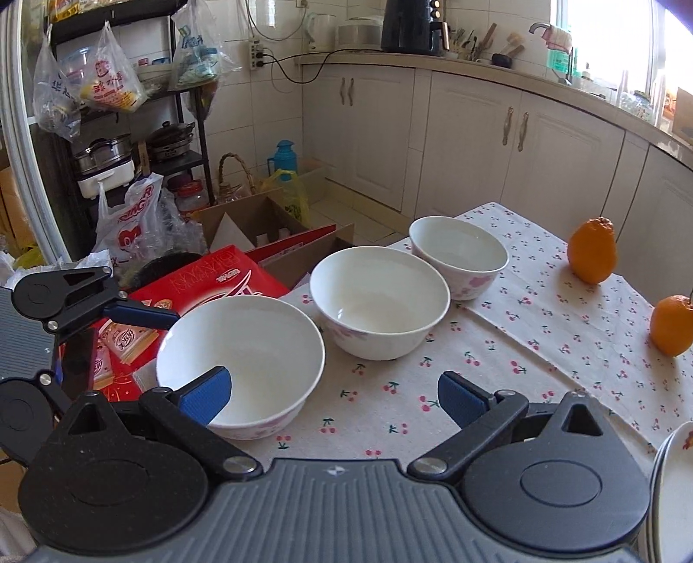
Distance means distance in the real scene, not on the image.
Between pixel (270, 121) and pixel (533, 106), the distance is 1322 mm.
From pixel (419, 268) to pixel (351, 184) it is 1475 mm.
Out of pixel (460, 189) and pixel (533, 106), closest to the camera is pixel (533, 106).
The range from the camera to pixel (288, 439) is 208 mm.
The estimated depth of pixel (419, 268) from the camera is 279 mm.
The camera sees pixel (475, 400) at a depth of 98 mm.
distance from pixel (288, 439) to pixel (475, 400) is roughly 150 mm
